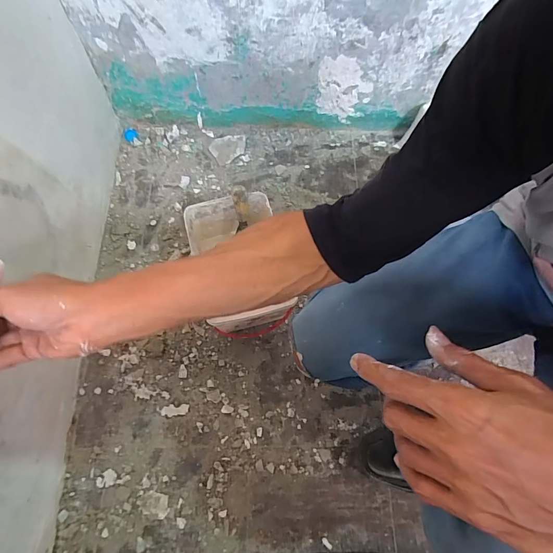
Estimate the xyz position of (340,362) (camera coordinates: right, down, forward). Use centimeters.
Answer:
(8.8, 11.8, 49.0)

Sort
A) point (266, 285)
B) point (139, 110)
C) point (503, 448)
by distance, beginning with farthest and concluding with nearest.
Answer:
point (139, 110) > point (266, 285) > point (503, 448)

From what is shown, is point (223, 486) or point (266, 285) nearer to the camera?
point (266, 285)

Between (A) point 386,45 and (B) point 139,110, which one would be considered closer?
(A) point 386,45

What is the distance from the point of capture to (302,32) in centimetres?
71.4

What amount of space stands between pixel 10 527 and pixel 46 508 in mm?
80

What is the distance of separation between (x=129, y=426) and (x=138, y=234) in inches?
15.85

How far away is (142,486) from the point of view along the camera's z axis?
2.028 ft

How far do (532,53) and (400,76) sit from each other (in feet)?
2.344

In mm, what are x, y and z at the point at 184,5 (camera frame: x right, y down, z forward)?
(-171, -502, 661)

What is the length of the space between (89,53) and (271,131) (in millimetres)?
428

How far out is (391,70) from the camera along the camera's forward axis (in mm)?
793

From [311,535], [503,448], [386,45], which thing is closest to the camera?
[503,448]

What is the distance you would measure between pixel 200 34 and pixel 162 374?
26.52 inches

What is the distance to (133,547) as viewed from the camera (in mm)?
589

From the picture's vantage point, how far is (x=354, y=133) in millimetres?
938

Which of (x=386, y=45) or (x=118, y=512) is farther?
(x=386, y=45)

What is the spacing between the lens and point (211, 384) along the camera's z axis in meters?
0.684

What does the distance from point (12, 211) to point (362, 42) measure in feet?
2.345

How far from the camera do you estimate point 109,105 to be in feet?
2.744

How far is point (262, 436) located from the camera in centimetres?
65.6

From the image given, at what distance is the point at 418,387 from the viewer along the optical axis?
0.240 meters

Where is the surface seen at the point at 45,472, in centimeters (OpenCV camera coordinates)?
(-37.5, 31.7, 57.8)
